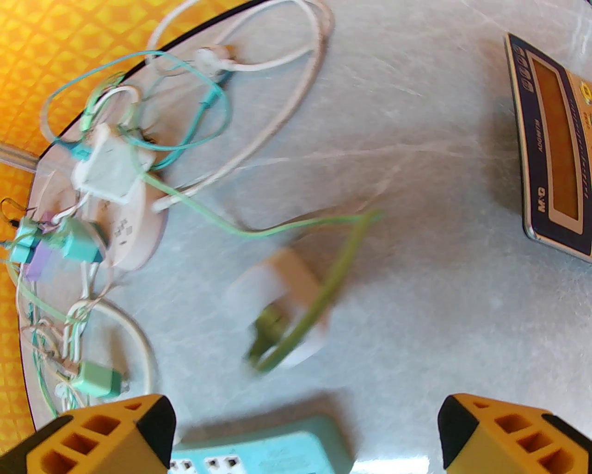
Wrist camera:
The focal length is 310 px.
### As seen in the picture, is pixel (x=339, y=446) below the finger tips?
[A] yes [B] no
[A] yes

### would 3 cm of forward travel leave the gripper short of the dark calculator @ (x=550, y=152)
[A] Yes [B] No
[A] Yes

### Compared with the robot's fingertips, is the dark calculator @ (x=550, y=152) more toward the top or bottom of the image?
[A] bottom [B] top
[B] top

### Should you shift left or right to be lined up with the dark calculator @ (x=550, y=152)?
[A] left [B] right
[B] right

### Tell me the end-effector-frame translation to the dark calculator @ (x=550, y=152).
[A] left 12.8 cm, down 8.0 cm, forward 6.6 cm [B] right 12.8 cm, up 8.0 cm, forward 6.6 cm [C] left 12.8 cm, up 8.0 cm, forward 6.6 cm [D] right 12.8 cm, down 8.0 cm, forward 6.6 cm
[B] right 12.8 cm, up 8.0 cm, forward 6.6 cm

